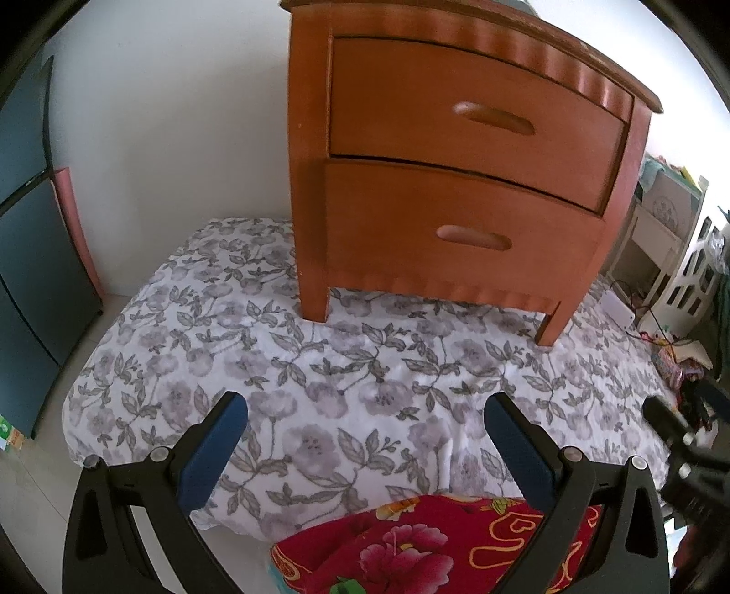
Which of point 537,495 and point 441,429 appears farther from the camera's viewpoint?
point 441,429

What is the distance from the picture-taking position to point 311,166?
29.6 cm

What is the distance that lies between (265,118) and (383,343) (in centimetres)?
62.3

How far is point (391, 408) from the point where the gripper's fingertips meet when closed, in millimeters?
254

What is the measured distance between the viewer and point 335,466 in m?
0.301

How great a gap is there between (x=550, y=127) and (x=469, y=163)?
0.400 ft

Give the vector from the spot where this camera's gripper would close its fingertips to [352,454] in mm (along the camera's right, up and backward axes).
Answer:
(-14, -138, -184)

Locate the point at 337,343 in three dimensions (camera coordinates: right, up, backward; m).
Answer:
(-0.041, -0.046, -0.439)

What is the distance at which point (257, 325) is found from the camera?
45.6 cm

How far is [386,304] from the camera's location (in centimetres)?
50.9

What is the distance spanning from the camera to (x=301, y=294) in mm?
435

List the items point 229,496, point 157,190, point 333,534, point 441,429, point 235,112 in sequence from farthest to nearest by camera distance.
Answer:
point 157,190, point 235,112, point 441,429, point 229,496, point 333,534

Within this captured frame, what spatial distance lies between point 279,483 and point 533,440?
0.303 metres

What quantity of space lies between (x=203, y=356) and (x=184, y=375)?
4.6cm

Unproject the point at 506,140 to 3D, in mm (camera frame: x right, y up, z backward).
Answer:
(166, 201, -249)

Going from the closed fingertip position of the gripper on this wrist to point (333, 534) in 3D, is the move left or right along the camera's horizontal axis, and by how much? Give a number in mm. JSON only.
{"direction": "left", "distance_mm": 29}

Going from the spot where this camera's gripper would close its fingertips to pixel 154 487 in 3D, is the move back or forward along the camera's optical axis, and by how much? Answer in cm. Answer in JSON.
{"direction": "back", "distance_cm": 8.2}

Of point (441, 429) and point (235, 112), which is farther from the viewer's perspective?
point (235, 112)

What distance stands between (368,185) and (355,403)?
27.7cm

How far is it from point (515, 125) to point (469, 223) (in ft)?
0.458

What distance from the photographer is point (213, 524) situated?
0.738 ft

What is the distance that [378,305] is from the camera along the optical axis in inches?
19.98

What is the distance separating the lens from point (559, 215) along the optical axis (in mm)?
278

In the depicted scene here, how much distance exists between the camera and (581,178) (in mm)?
252

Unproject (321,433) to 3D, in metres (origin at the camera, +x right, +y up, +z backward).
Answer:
(-0.053, -0.152, -0.332)

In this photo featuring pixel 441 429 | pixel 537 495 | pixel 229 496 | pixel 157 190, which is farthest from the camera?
pixel 157 190

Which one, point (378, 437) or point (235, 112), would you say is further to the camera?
point (235, 112)
